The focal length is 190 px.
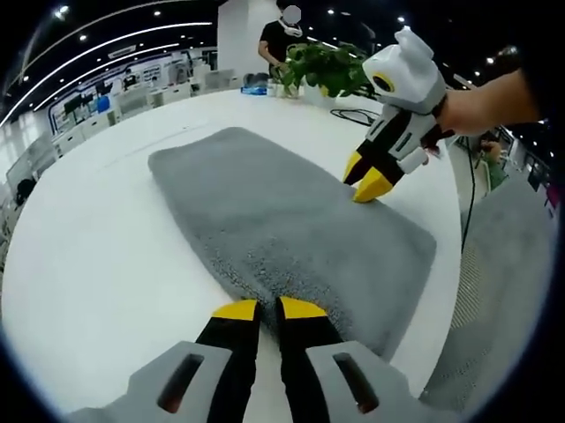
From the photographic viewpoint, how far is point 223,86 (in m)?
2.285

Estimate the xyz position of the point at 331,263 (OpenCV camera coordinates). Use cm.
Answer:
(4.2, 3.8, 13.9)

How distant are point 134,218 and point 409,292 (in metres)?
0.293

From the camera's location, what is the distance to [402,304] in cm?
11.3

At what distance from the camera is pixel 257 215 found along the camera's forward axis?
0.170m

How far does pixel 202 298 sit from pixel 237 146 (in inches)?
8.85

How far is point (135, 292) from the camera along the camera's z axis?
0.116m

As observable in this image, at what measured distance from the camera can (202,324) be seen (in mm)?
110

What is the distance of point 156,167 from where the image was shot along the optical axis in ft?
0.735

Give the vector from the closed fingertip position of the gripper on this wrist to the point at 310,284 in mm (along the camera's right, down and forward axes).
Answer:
(26, -1, 2)

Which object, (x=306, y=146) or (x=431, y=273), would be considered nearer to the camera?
(x=431, y=273)

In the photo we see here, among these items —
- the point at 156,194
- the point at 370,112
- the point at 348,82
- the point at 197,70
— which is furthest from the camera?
the point at 197,70

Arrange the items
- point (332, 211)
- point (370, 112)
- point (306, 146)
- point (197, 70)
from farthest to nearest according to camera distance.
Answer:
point (197, 70), point (370, 112), point (306, 146), point (332, 211)

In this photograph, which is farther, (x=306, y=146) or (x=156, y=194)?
(x=306, y=146)

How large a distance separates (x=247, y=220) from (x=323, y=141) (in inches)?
10.62

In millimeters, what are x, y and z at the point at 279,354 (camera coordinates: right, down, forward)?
(1, 94, 100)

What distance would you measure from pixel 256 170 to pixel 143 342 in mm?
219

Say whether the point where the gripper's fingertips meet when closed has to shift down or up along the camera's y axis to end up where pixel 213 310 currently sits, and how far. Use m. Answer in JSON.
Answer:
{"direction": "down", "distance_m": 0.020}

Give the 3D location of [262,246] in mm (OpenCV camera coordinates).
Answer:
(-12, 25, 146)

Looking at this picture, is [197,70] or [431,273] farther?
[197,70]

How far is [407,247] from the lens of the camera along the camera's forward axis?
0.154 meters

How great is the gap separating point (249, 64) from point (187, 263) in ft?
12.372

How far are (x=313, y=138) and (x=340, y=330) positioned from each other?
34.6 centimetres

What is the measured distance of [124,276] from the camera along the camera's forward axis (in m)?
0.124

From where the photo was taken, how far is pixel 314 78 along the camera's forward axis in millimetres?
523

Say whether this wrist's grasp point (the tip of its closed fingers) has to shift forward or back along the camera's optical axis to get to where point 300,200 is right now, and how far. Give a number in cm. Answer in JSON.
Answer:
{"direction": "forward", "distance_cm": 6.7}

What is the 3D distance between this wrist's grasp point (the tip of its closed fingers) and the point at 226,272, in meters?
0.037
